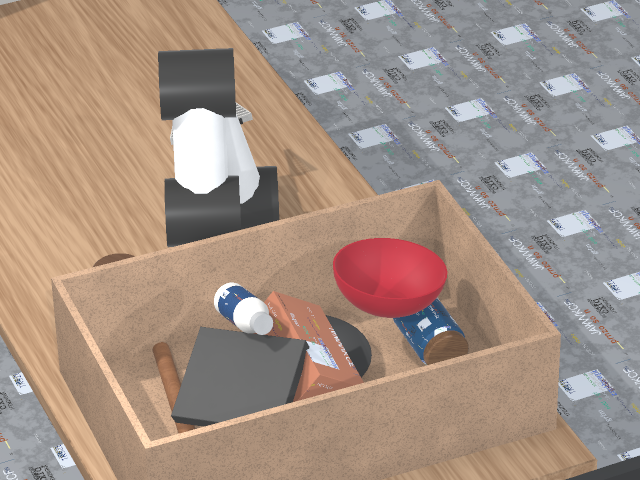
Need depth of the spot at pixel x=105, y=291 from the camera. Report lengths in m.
3.79 metres
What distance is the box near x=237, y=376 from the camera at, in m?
3.67 metres
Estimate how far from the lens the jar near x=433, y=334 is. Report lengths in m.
3.80 metres
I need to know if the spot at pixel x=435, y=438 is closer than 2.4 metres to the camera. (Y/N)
N
